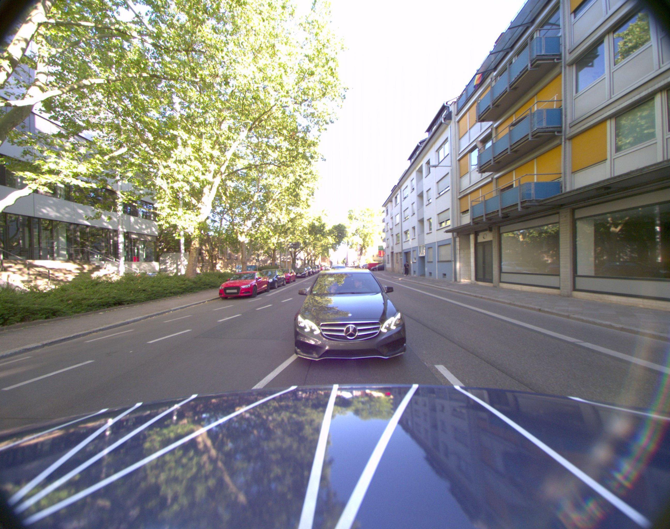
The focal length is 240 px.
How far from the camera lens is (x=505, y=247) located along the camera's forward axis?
41.9ft

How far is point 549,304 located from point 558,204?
3579 mm

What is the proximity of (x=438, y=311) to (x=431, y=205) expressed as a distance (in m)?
16.5

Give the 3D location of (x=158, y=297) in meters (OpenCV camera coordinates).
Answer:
(-8.51, 1.47, 11.23)

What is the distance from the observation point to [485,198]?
11.6m

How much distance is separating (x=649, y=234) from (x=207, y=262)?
50.4 metres

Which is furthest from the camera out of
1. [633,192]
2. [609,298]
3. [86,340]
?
[609,298]

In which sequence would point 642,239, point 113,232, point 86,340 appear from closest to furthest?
point 86,340 → point 642,239 → point 113,232

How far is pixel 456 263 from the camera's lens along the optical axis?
689 inches

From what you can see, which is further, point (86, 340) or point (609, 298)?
point (609, 298)

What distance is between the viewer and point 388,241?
43005mm

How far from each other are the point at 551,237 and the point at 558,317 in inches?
326

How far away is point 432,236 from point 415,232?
616 cm

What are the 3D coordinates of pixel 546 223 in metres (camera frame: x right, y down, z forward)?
(8.88, -1.85, 9.93)

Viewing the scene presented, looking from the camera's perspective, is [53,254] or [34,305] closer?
[34,305]

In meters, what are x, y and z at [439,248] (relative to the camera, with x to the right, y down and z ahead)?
(9.04, -1.65, 20.63)

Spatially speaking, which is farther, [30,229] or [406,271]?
[406,271]

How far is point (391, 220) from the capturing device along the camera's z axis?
1573 inches

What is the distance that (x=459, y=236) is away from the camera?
17.0m

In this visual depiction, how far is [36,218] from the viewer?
16.7 meters

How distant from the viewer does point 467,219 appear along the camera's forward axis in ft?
52.7

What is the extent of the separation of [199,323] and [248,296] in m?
4.53

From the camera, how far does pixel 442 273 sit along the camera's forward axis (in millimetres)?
19962
